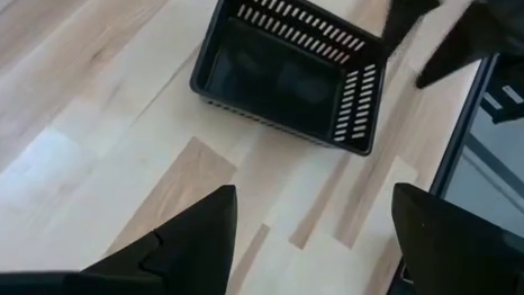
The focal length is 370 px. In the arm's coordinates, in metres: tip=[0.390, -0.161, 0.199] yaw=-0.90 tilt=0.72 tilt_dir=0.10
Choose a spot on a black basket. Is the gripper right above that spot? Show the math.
Black basket: pixel (289, 70)
Going straight down, the gripper lands at: (184, 217)
Gap right in the image ≈ 0.090 m
Gap up in the image ≈ 0.141 m
Image right, in the arm's axes = (cos(yaw), sin(yaw)) = (cos(-0.90), sin(-0.90)) = (0.622, -0.783)
Image up, in the arm's axes = (-sin(yaw), cos(yaw)) = (0.783, 0.622)
Move = gap right × image right + gap up × image up = 0.090 × (0.622, -0.783) + 0.141 × (0.783, 0.622) = (0.166, 0.017) m
Goal = tip + move = (0.390, -0.161) + (0.166, 0.017) = (0.556, -0.144) m
Length of the move = √(0.166² + 0.017²) = 0.167 m
Lined up (within 0.02 m)? 0.167 ≥ 0.02, so no
